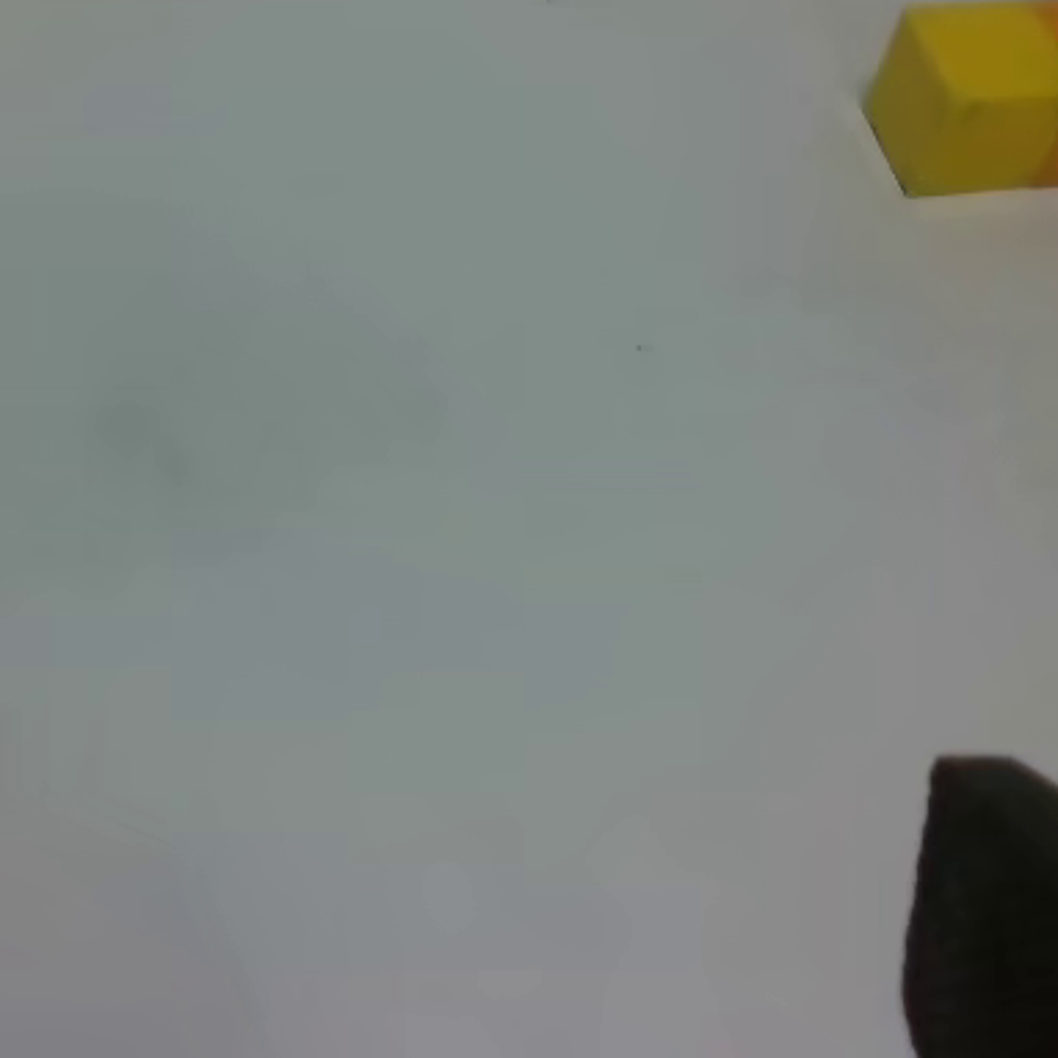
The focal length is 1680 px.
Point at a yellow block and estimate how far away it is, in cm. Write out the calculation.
Position in the image: (976, 89)
Opposite edges: (966, 3), (980, 187)
Apparent size = √((980 - 966)² + (187 - 3)²) = 185 px
Actual size ≈ 5.2 cm
Depth = focal length · actual size / apparent size = 1680 · 5.2 / 185 = 47.2 cm
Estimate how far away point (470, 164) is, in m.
0.487
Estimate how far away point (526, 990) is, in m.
0.350
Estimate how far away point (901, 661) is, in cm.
39.7
